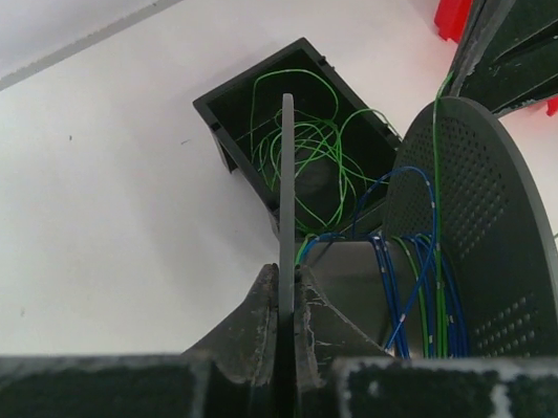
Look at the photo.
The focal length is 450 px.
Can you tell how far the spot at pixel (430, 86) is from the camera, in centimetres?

47.9 centimetres.

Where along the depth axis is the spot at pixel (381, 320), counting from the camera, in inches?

6.3 inches.

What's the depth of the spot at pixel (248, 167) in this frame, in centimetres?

37.1 centimetres.

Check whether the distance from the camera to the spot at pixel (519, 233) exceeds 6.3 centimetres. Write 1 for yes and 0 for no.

1

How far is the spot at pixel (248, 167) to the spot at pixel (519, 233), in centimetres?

26.8 centimetres.

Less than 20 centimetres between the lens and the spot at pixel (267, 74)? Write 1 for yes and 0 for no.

0

